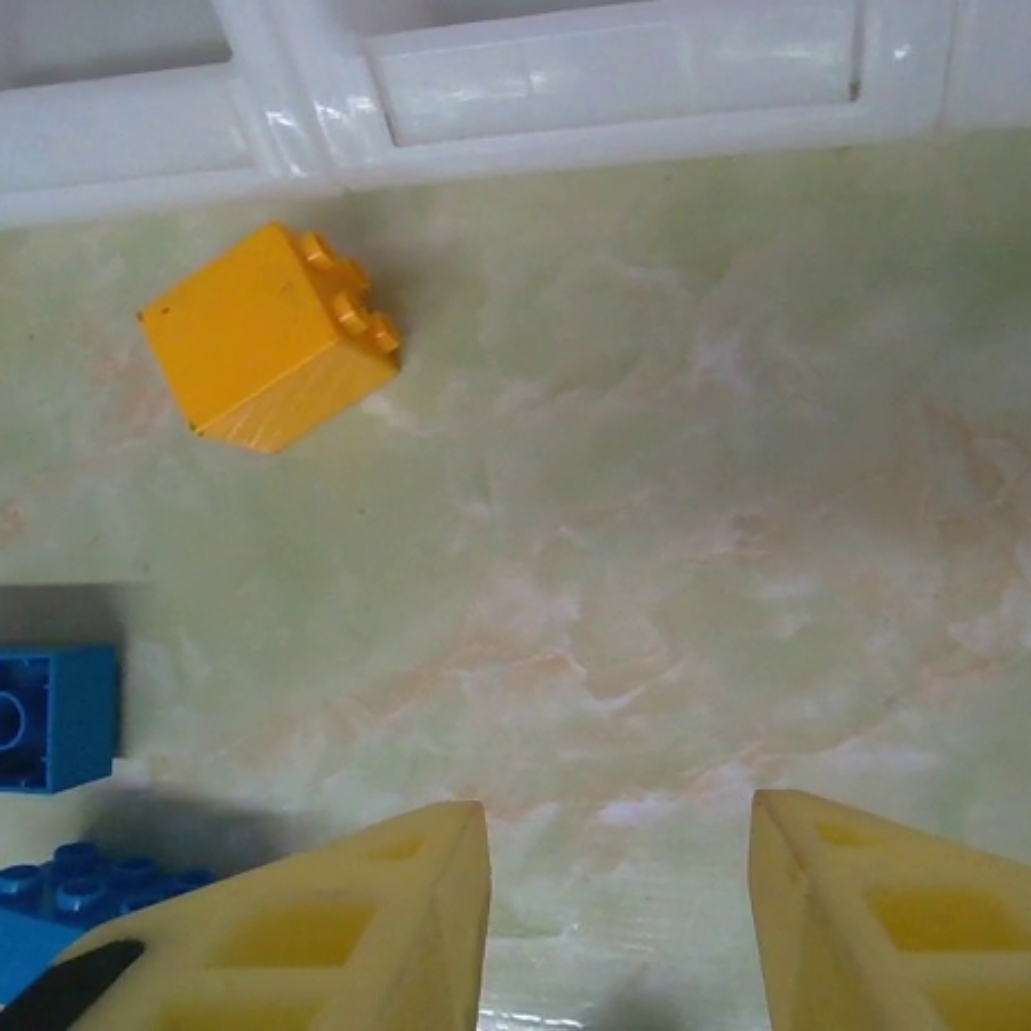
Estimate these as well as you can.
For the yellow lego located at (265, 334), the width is 1.9 in.
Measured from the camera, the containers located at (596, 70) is 6.4 in away.
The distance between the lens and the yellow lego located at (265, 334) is 7.2 in.
